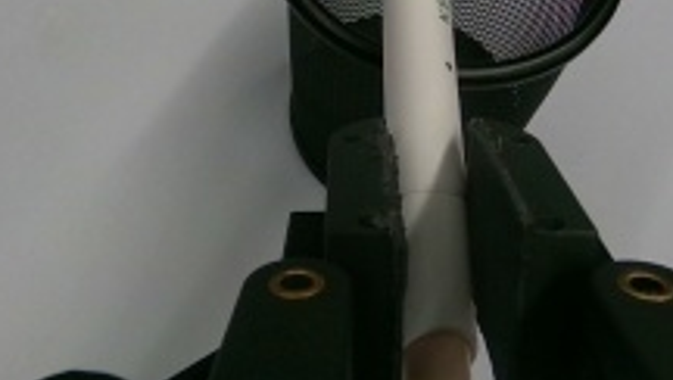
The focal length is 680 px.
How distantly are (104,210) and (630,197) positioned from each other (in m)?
0.187

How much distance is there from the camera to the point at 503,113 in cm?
17.5

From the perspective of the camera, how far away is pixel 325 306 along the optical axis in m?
0.070

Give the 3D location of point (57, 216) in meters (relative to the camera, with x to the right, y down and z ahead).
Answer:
(-0.095, 0.009, 0.238)

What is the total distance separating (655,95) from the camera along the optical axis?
25.9cm

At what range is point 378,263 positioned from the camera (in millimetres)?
78

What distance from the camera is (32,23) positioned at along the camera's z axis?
267 mm

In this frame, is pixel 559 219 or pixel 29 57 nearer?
pixel 559 219

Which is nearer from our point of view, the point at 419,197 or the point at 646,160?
the point at 419,197

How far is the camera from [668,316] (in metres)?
0.067

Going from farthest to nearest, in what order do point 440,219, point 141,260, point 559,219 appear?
point 141,260, point 440,219, point 559,219

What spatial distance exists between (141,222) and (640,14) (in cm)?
21.6

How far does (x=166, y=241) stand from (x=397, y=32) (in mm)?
131

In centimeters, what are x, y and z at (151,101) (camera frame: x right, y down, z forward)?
(-6.9, -3.4, 25.5)

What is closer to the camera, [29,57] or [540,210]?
[540,210]

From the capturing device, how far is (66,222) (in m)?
0.237

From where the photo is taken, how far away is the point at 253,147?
248 millimetres

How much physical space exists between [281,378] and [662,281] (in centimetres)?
4.2

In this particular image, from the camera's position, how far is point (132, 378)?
0.218 meters

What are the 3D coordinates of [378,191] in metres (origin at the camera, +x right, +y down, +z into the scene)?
(0.005, 0.000, 0.085)

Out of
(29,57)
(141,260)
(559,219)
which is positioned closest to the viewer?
(559,219)

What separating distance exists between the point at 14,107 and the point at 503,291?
22.4cm

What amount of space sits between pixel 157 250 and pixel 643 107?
7.45 inches
